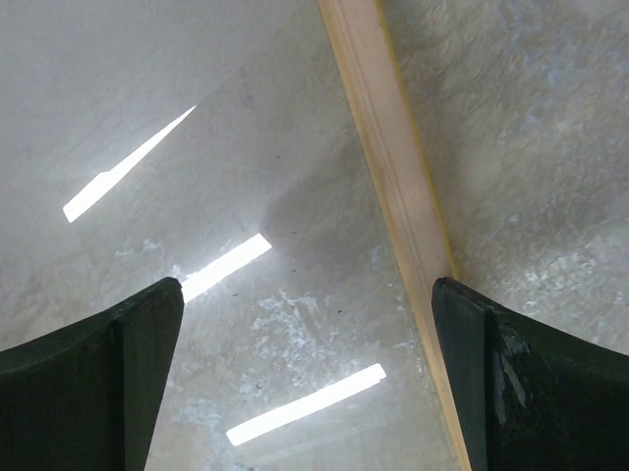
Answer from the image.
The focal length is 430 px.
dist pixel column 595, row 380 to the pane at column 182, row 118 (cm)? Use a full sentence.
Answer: The estimated distance from the pane at column 182, row 118 to pixel column 595, row 380 is 17.3 cm.
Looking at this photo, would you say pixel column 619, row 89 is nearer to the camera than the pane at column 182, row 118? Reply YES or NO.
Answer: YES
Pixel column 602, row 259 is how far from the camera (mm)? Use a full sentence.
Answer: The camera is separated from pixel column 602, row 259 by 157 mm.
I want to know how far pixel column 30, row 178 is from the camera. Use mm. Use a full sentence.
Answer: The camera sees pixel column 30, row 178 at a depth of 214 mm.
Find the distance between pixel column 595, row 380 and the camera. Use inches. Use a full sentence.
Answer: From the viewpoint of this photo, pixel column 595, row 380 is 2.5 in away.
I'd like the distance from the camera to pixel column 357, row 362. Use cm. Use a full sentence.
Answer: The depth of pixel column 357, row 362 is 19.5 cm.
